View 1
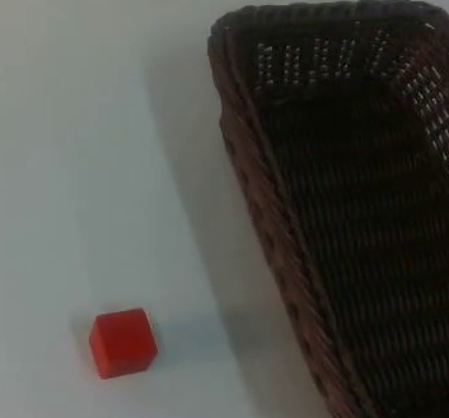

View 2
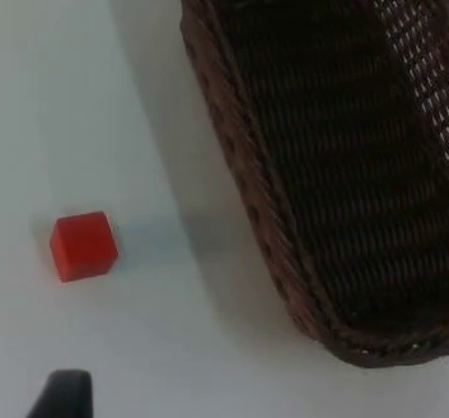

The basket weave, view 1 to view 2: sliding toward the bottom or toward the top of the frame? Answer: Toward the top.
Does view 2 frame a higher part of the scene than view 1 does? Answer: No.
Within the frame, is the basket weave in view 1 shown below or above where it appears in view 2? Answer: Below.
